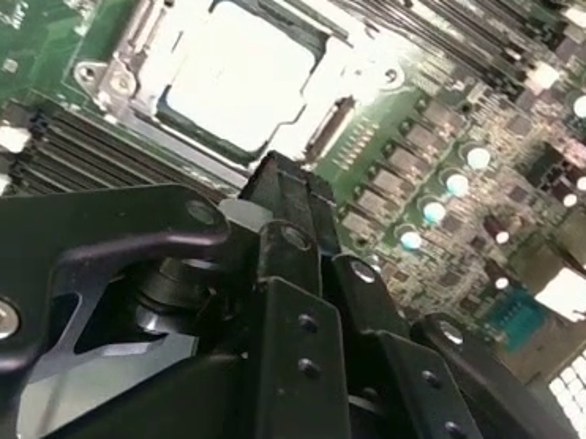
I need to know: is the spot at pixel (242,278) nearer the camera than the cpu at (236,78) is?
yes

